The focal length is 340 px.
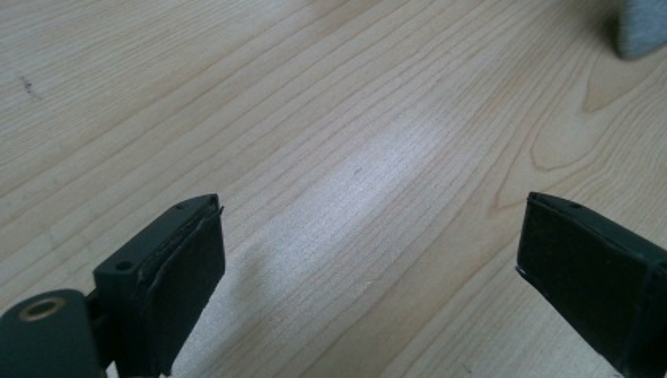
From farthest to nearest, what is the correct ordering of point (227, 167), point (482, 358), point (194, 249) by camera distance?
point (227, 167), point (482, 358), point (194, 249)

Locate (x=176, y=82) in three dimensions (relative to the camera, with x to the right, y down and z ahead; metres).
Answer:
(-0.070, -0.048, 0.152)

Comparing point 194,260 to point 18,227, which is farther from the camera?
point 18,227

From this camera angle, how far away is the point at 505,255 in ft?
0.433

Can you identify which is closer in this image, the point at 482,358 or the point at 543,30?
the point at 482,358

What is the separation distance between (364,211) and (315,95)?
0.190ft

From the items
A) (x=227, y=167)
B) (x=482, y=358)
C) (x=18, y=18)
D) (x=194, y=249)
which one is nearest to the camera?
(x=194, y=249)

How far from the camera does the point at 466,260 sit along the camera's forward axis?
131 millimetres

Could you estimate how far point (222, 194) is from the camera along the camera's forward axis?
135 millimetres

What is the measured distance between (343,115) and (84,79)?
116mm

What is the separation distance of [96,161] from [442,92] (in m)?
0.152

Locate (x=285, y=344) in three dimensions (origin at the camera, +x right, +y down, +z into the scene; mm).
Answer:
(-17, 53, 117)

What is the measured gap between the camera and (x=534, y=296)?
0.416 ft

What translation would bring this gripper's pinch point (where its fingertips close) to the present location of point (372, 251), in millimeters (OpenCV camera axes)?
(5, 16, 17)

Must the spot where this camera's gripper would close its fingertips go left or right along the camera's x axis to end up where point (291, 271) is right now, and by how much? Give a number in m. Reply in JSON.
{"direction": "left", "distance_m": 0.025}

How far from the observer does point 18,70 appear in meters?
0.150

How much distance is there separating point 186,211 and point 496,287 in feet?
0.365

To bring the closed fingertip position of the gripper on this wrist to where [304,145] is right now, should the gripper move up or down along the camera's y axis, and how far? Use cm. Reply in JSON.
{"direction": "up", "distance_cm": 2.6}

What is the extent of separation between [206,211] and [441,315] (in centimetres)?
9.0

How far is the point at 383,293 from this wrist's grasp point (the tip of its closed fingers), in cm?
3.4

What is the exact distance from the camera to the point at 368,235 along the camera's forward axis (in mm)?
132

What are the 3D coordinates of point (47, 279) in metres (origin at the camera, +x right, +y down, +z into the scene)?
(-0.102, 0.032, 0.121)

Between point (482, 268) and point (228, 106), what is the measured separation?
124 millimetres

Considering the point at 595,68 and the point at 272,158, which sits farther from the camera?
the point at 595,68

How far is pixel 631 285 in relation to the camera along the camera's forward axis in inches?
2.44

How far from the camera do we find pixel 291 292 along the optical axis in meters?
0.124

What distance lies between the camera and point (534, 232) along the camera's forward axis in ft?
0.288
